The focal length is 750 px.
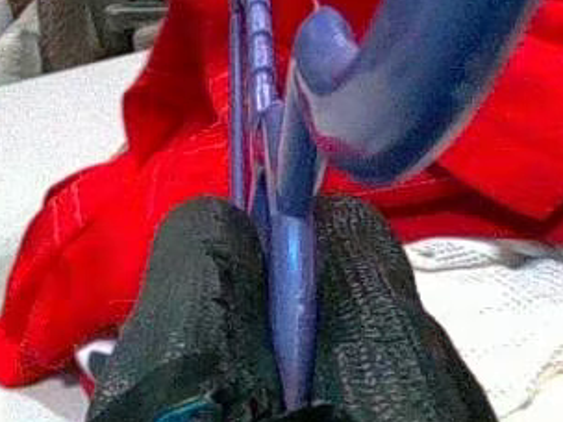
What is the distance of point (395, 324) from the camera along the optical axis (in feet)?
0.223

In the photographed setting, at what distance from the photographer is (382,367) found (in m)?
0.064

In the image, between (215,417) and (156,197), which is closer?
(215,417)

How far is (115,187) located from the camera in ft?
1.106

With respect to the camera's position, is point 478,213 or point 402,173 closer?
point 402,173

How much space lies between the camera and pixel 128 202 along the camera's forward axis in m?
0.311

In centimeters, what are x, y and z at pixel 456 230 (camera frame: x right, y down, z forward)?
(5.9, 0.7, 26.5)

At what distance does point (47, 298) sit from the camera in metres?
0.316

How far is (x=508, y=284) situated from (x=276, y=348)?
0.623ft

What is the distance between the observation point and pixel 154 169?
0.312m

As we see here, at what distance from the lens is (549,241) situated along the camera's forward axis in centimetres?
25.2

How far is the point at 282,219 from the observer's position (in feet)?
0.249

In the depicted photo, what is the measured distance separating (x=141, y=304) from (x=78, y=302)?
9.57 inches

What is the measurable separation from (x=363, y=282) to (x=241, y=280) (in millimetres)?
12

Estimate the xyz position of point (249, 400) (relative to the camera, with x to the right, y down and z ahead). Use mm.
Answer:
(-3, 15, 61)

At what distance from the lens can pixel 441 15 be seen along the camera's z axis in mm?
49

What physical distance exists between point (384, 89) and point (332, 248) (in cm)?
2.6

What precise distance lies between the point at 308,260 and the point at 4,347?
0.976 feet

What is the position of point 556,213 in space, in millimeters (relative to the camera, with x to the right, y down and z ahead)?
(87, 1, 251)

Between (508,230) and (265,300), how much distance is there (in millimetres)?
202

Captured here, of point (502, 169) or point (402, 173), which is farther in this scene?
point (502, 169)
